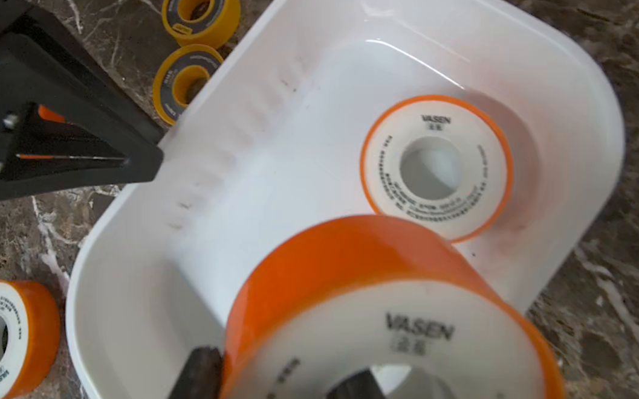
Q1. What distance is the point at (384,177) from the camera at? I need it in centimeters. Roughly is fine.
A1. about 22 cm

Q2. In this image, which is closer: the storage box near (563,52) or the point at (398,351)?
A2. the point at (398,351)

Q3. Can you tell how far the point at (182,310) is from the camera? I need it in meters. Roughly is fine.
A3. about 0.25 m

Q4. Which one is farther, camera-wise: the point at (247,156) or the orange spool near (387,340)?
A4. the point at (247,156)

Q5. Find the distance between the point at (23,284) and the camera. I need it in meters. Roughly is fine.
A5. about 0.27 m

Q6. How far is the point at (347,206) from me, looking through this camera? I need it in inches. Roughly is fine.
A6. about 10 in

